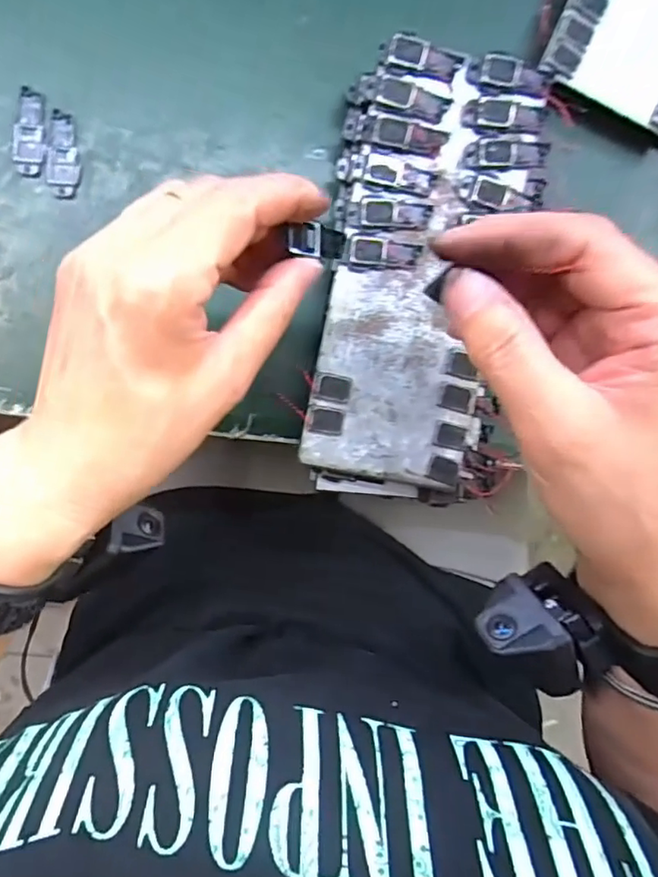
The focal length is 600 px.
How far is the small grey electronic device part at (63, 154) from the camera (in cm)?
29.5
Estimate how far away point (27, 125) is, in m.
0.291
